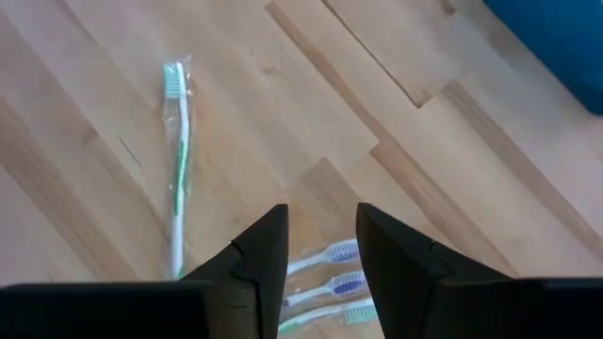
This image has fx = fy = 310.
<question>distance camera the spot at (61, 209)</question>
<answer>I'd say 24.8 centimeters.</answer>
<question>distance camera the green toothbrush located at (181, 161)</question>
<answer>I'd say 25.2 centimeters.</answer>
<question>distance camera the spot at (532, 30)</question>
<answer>I'd say 25.1 centimeters.</answer>
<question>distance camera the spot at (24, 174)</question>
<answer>I'd say 25.1 centimeters.</answer>
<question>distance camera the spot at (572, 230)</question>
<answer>I'd say 24.9 centimeters.</answer>
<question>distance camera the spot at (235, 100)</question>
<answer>I'd say 25.9 centimeters.</answer>
